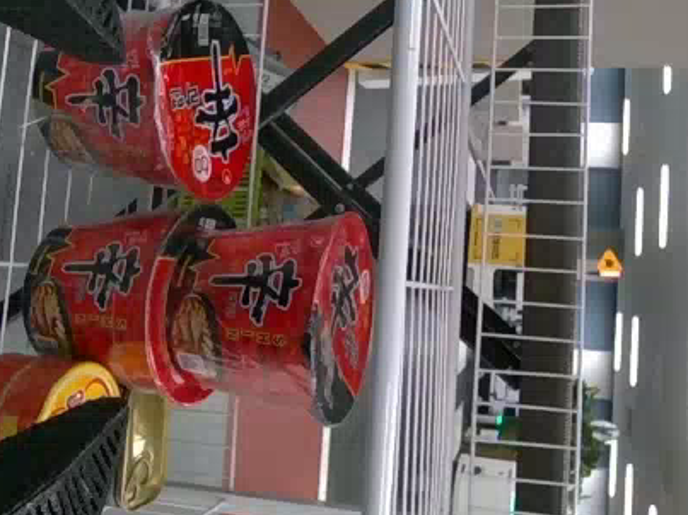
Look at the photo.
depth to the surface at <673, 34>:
186 cm
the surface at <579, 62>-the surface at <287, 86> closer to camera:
the surface at <579, 62>
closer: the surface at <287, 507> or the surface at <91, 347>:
the surface at <91, 347>
